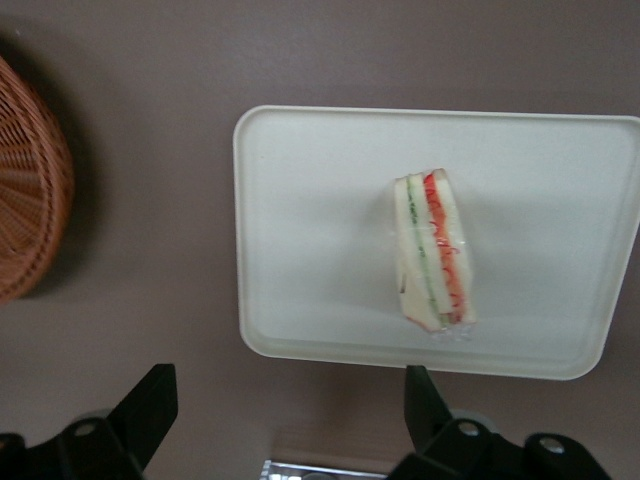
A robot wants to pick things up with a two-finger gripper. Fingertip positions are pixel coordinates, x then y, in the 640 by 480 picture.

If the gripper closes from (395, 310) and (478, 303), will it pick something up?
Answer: Yes

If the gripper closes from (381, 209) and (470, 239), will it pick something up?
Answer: No

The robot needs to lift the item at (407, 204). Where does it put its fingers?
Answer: [[387, 256], [476, 247]]

